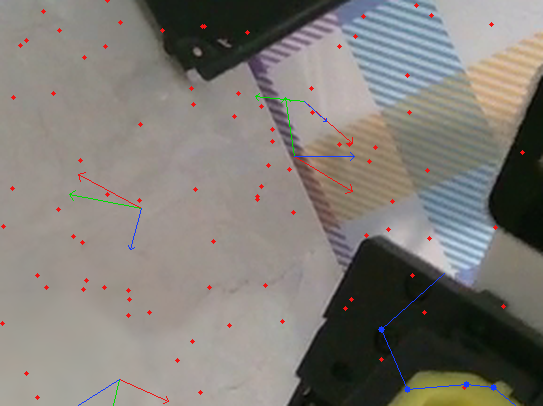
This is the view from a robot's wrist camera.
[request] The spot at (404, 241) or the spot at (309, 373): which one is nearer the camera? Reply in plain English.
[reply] Comparing how far the spot at (404, 241) and the spot at (309, 373) are from the camera, the nearer is the spot at (309, 373).
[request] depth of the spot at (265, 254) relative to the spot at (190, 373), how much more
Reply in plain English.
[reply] How much farther the spot at (265, 254) is than the spot at (190, 373) from the camera: 13.0 centimeters.
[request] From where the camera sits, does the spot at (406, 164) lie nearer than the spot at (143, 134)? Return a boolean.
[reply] false
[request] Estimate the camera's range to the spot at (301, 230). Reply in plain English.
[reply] Looking through the camera, the spot at (301, 230) is about 66.5 centimeters away.
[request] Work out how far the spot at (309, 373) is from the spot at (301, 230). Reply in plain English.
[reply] The 3D distance between the spot at (309, 373) and the spot at (301, 230) comes to 48.0 centimeters.
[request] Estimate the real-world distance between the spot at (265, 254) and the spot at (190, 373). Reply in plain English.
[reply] Measured in 3D, the distance from the spot at (265, 254) to the spot at (190, 373) is 15.4 centimeters.
